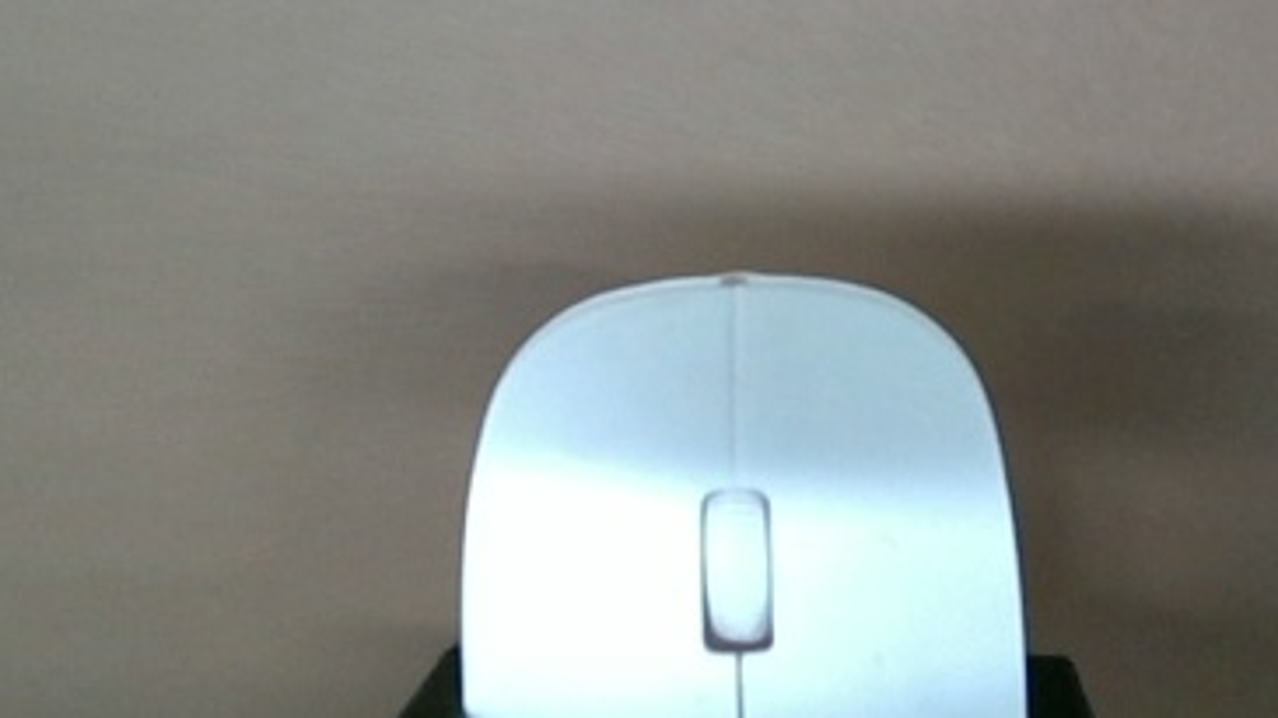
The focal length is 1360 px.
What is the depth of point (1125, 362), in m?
0.180
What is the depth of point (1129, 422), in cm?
18.1
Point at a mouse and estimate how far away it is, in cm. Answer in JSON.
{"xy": [740, 614], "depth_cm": 13.7}
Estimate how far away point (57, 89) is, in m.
0.178
